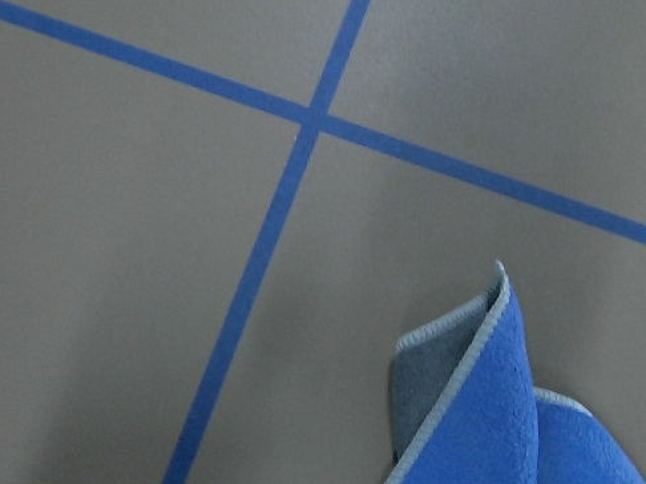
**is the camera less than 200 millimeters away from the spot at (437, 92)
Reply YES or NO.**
NO.

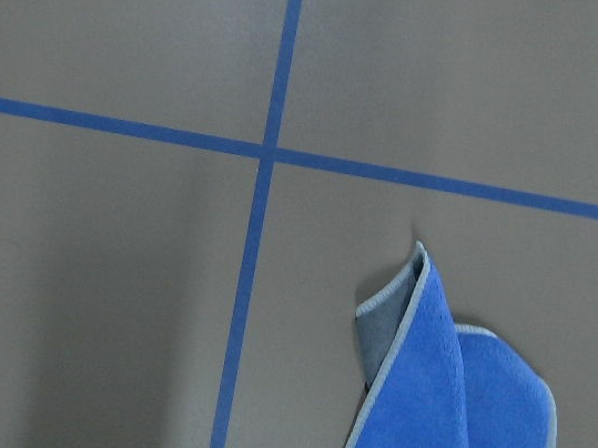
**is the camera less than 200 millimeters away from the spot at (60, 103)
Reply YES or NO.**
NO.

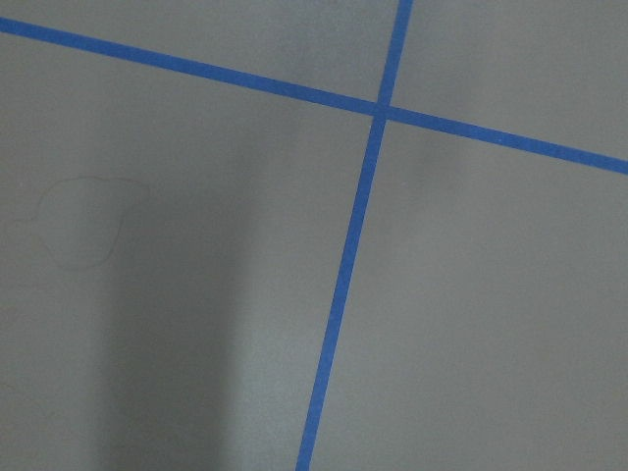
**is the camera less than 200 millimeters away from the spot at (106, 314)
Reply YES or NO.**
NO.

